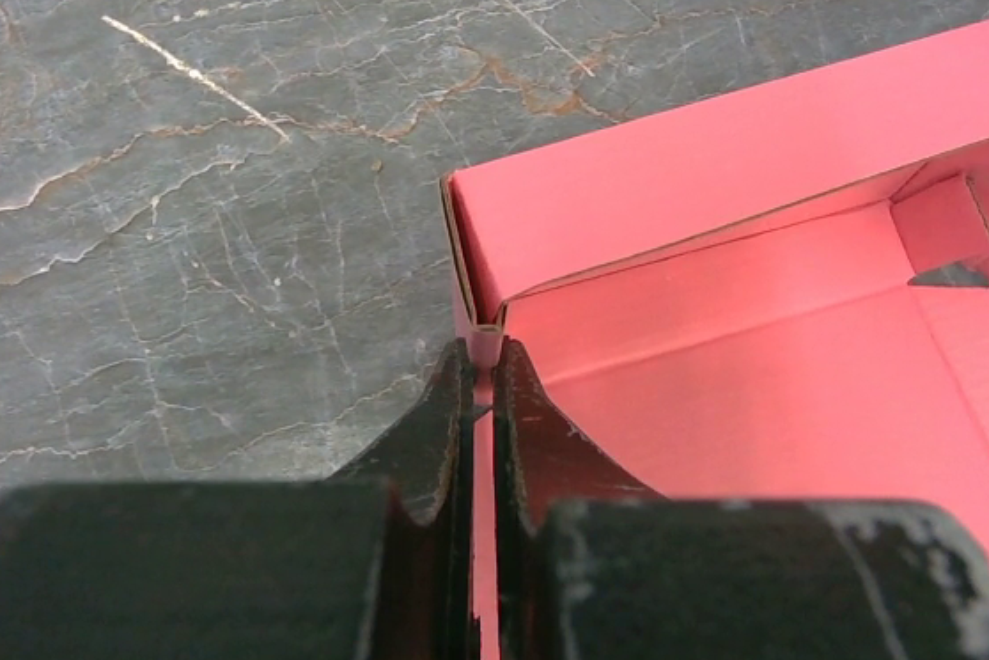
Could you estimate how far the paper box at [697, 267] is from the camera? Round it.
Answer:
18 centimeters
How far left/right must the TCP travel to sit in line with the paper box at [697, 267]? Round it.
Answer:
5 centimeters to the right
